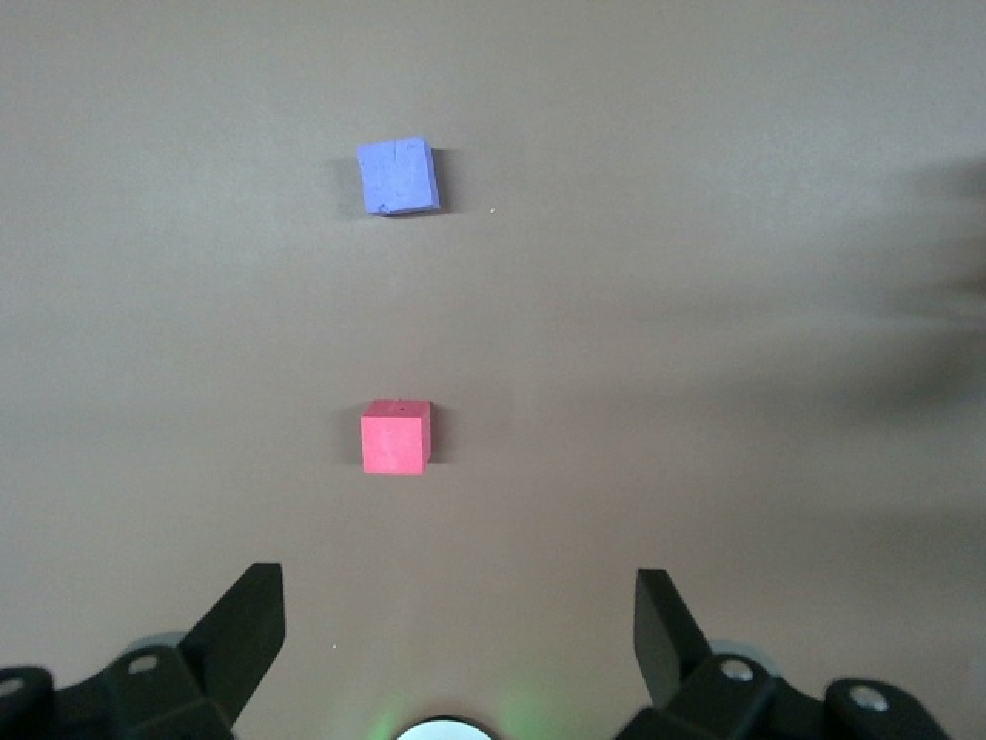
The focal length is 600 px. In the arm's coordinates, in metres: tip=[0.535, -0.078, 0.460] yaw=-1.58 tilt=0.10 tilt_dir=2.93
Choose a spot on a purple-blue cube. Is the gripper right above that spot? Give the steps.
Purple-blue cube: at (398, 168)
Spot straight below the gripper: (496, 355)
Gap right in the image ≈ -0.082 m
Gap up in the image ≈ 0.178 m
Image right, in the arm's axes = (cos(yaw), sin(yaw)) = (cos(-1.58), sin(-1.58)) = (-0.009, -1.000)
Image up, in the arm's axes = (-sin(yaw), cos(yaw)) = (1.000, -0.009)
Move = gap right * image right + gap up * image up = -0.082 * (-0.009, -1.000) + 0.178 * (1.000, -0.009) = (0.179, 0.080) m
Goal = tip + move = (0.535, -0.078) + (0.179, 0.080) = (0.714, 0.002) m
Distance to move = sqrt(0.179^2 + 0.080^2) = 0.196 m
Lined up (within 0.02 m)? 0.196 >= 0.02, so no
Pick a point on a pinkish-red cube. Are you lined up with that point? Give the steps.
Pinkish-red cube: at (395, 427)
Spot straight below the gripper: (496, 355)
Gap right in the image ≈ -0.097 m
Gap up in the image ≈ -0.061 m
Image right, in the arm's axes = (cos(yaw), sin(yaw)) = (cos(-1.58), sin(-1.58)) = (-0.009, -1.000)
Image up, in the arm's axes = (-sin(yaw), cos(yaw)) = (1.000, -0.009)
Move = gap right * image right + gap up * image up = -0.097 * (-0.009, -1.000) + (-0.061) * (1.000, -0.009) = (-0.060, 0.098) m
Goal = tip + move = (0.535, -0.078) + (-0.060, 0.098) = (0.475, 0.020) m
Distance to move = sqrt((-0.060)^2 + 0.098^2) = 0.115 m
Lined up (within 0.02 m)? 0.115 >= 0.02, so no
